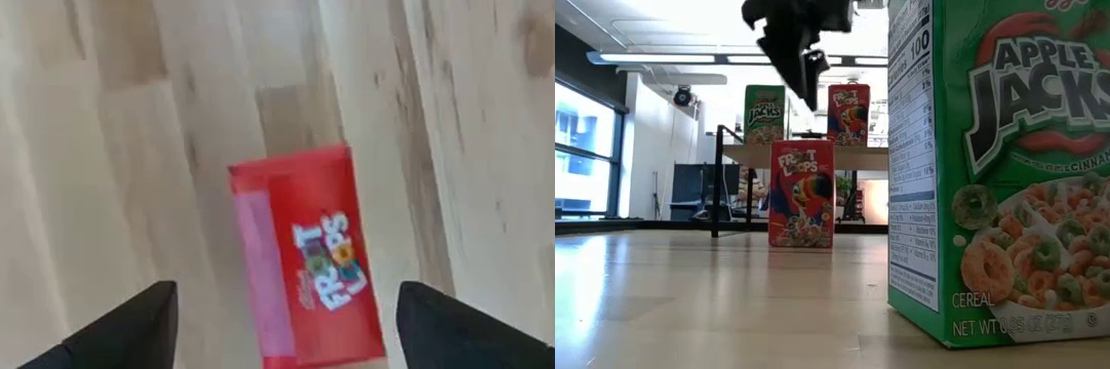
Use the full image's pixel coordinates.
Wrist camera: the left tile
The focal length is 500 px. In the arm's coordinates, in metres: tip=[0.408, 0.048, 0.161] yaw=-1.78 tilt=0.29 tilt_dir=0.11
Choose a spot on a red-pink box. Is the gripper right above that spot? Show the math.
Red-pink box: pixel (311, 259)
Where the gripper would land: (296, 267)
Gap right in the image ≈ 0.005 m
Gap up in the image ≈ 0.002 m
Image right, in the arm's axes = (cos(yaw), sin(yaw)) = (cos(-1.78), sin(-1.78)) = (-0.208, -0.978)
Image up, in the arm's axes = (-sin(yaw), cos(yaw)) = (0.978, -0.208)
Move = gap right × image right + gap up × image up = 0.005 × (-0.208, -0.978) + 0.002 × (0.978, -0.208) = (0.001, -0.005) m
Target = tip + move = (0.408, 0.048) + (0.001, -0.005) = (0.409, 0.043) m
Length of the move = √(0.001² + (-0.005)²) = 0.005 m
Lined up (within 0.02 m)? 0.005 < 0.02, so yes
